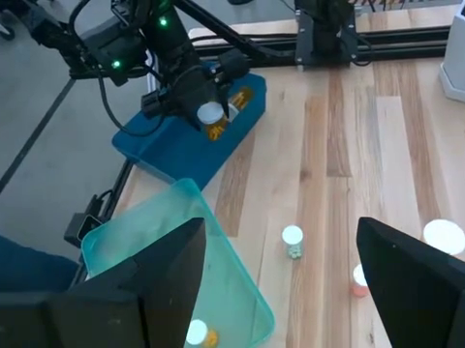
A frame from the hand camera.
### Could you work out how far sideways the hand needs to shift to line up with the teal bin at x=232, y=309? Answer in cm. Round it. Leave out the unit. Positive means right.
-3

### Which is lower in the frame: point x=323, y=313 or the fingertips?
point x=323, y=313

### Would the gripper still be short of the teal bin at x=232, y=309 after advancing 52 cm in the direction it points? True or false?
false

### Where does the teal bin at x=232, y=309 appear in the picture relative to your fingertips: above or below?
below

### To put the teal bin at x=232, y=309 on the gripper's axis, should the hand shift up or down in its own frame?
down

